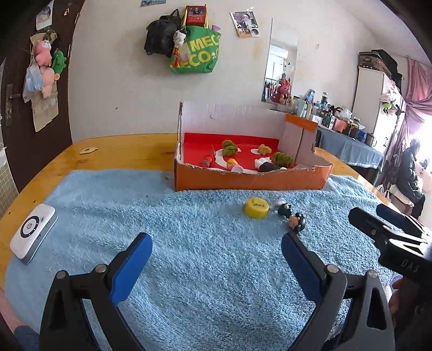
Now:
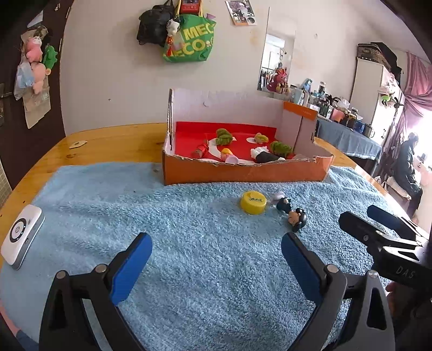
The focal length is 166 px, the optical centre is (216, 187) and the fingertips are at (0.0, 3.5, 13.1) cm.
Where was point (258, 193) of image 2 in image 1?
[261, 200]
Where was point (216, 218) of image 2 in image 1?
[222, 221]
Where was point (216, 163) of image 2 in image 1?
[223, 172]
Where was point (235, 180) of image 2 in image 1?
[240, 187]
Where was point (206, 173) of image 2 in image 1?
[214, 181]
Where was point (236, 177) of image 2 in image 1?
[241, 185]
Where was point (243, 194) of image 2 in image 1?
[247, 200]
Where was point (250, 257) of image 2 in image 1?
[254, 255]
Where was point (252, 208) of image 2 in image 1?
[255, 212]
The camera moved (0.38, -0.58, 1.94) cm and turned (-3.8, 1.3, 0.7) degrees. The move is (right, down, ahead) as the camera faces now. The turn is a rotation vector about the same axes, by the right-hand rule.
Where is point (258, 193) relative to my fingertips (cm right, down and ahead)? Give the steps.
Same point in image 1: (261, 200)
Lens distortion: small
Corrected for the turn = (261, 200) rotated by (3.8, -1.3, -0.7) degrees = (257, 188)
Shift in y = 188 − 193 = -5 px, too small to triangulate
Estimated depth ≈ 19.7 cm
Right of the camera = (x − centre x) × depth ÷ focal length = (258 − 216) × 19.7 ÷ 166 = 5.0 cm
Down from the camera = (y − centre y) × depth ÷ focal length = (193 − 187) × 19.7 ÷ 166 = 0.7 cm
Offset = (right, down, depth) − fingertips = (5.0, 0.7, 19.7) − (0.0, 3.5, 13.1) = (5.0, -2.8, 6.6) cm
Would closing now pinch that exact spot? no
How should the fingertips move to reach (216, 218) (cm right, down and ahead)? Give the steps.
Same point in image 1: (222, 221)
Lens distortion: small
Corrected for the turn = (222, 221) rotated by (3.8, -1.3, -0.7) degrees = (219, 210)
Shift in y = 210 − 218 = -8 px, too small to triangulate
Estimated depth ≈ 17.5 cm
Right of the camera = (x − centre x) × depth ÷ focal length = (216 − 216) × 17.5 ÷ 166 = 0.0 cm
Down from the camera = (y − centre y) × depth ÷ focal length = (218 − 187) × 17.5 ÷ 166 = 3.3 cm
Offset = (right, down, depth) − fingertips = (0.0, 3.3, 17.5) − (0.0, 3.5, 13.1) = (0.0, -0.2, 4.4) cm
Would closing now pinch that exact spot? no
